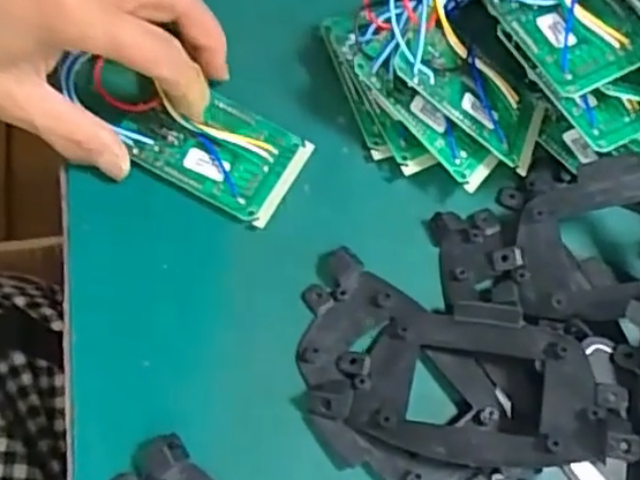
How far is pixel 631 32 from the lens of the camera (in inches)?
12.22

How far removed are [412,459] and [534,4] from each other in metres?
0.200

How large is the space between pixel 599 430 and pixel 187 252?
0.630 feet

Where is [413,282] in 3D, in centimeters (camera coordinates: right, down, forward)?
(4.3, 1.9, 34.9)

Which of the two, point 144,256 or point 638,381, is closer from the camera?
point 638,381

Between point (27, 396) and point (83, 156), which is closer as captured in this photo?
point (83, 156)

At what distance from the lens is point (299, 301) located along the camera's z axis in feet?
1.130

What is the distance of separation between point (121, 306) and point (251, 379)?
6.5 centimetres

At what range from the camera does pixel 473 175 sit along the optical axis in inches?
13.85

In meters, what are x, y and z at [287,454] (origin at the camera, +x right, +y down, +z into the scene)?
(-0.013, 0.089, 0.320)

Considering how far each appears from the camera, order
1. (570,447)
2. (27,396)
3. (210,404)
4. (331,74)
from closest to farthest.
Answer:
(570,447) < (210,404) < (331,74) < (27,396)

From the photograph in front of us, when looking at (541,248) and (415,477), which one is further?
(541,248)

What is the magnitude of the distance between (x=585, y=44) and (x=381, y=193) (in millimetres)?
113

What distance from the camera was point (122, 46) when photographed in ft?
1.047

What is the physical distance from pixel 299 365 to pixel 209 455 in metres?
0.052

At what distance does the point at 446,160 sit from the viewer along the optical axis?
35.4cm

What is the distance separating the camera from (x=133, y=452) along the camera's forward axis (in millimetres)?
320

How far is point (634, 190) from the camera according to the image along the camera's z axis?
332 mm

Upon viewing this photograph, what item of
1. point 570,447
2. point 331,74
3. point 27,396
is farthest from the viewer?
point 27,396

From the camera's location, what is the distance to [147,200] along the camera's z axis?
35.8 centimetres

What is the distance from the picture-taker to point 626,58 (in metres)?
0.305

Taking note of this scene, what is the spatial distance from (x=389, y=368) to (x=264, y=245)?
0.265ft

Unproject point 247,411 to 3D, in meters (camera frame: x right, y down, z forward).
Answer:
(-0.031, 0.073, 0.329)
